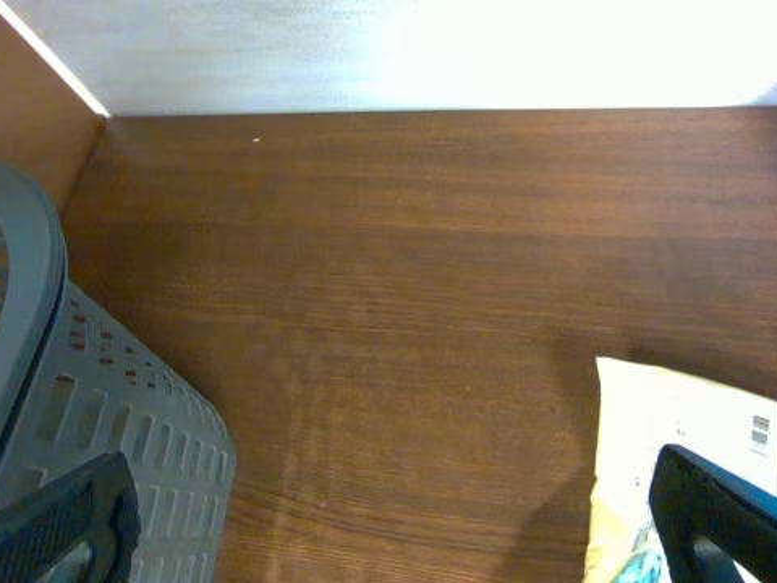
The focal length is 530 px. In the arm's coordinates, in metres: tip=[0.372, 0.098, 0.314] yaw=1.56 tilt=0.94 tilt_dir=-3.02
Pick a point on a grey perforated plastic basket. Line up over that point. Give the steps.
Grey perforated plastic basket: at (68, 395)
Spot straight below the gripper: (469, 540)
Offset right in the picture ≈ -0.158 m
Offset up in the picture ≈ 0.047 m
Picture right, in the arm's axes = (cos(yaw), sin(yaw)) = (cos(1.56), sin(1.56)) = (0.011, 1.000)
Picture up, in the arm's axes = (-sin(yaw), cos(yaw)) = (-1.000, 0.011)
Move = offset right × picture right + offset up × picture up = -0.158 × (0.011, 1.000) + 0.047 × (-1.000, 0.011) = (-0.049, -0.157) m
Target = tip + move = (0.372, 0.098) + (-0.049, -0.157) = (0.323, -0.059) m
Length of the move = √((-0.049)² + (-0.157)²) = 0.164 m
Lined up before the move (within 0.02 m)? 0.164 ≥ 0.02, so no
